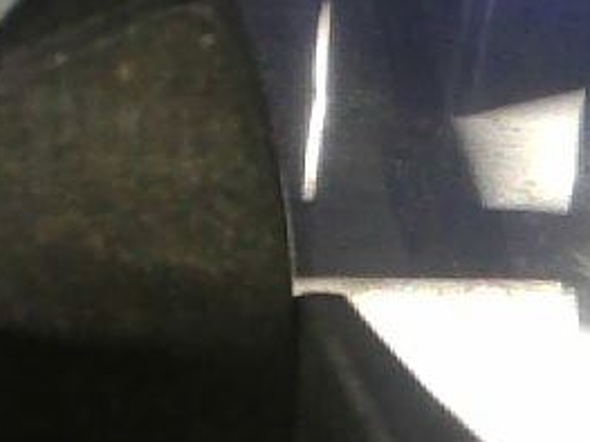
Which one is more in the foreground, the surface at (131, 312) or the steel tabletop at (526, 7)? surface at (131, 312)
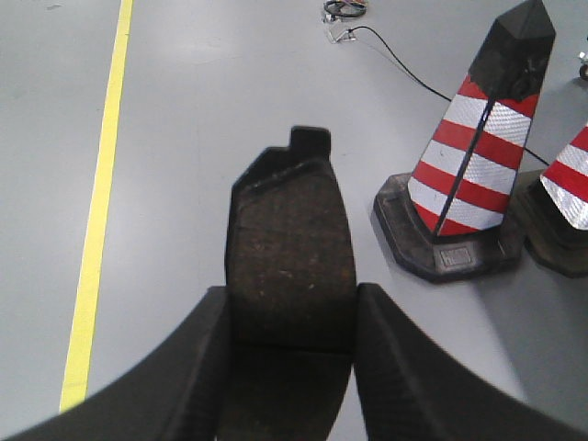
Which one is more in the foreground, the surface at (31, 262) or the surface at (454, 352)? surface at (454, 352)
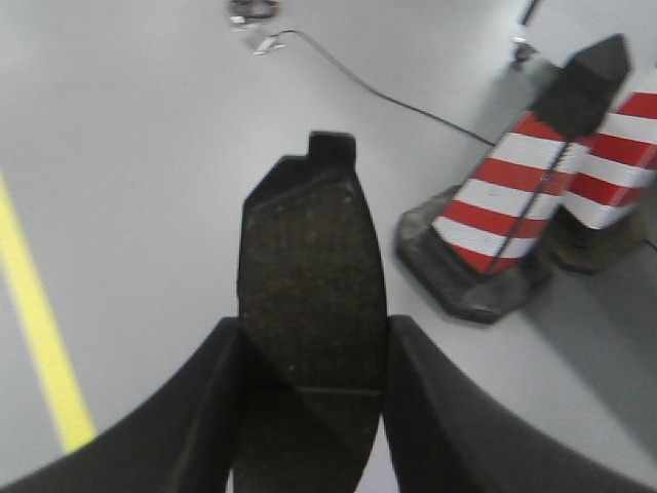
Which one is more in the foreground, the surface at (112, 155) or the surface at (101, 394)? surface at (101, 394)
